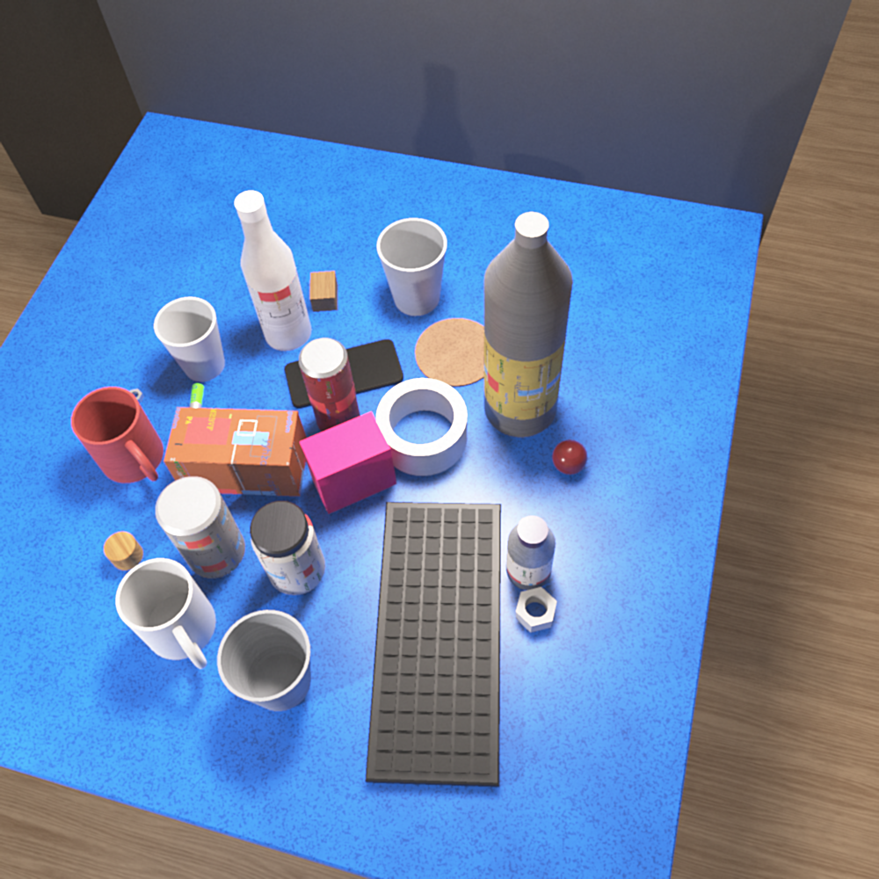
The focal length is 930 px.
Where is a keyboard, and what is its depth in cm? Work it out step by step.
Pixel: (438, 647)
Edge pixels: (431, 784), (441, 502)
Span in the image = √((441 − 431)² + (784 − 502)²) = 282 px
Actual span ≈ 29.8 cm
Depth = focal length × actual span / span in the image = 930 × 29.8 / 282 = 98.3 cm
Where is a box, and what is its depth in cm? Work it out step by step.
Pixel: (238, 449)
Edge pixels: (167, 448), (303, 453)
Span in the image = √((303 − 167)² + (453 − 448)²) = 136 px
Actual span ≈ 14.9 cm
Depth = focal length × actual span / span in the image = 930 × 14.9 / 136 = 101.9 cm
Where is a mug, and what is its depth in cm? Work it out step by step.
Pixel: (160, 603)
Edge pixels: (130, 570), (204, 646)
Span in the image = √((204 − 130)² + (646 − 570)²) = 106 px
Actual span ≈ 11.2 cm
Depth = focal length × actual span / span in the image = 930 × 11.2 / 106 = 98.3 cm
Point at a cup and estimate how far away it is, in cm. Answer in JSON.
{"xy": [266, 660], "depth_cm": 97.2}
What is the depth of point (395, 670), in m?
0.948
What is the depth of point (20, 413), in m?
1.146
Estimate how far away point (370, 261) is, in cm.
124.7
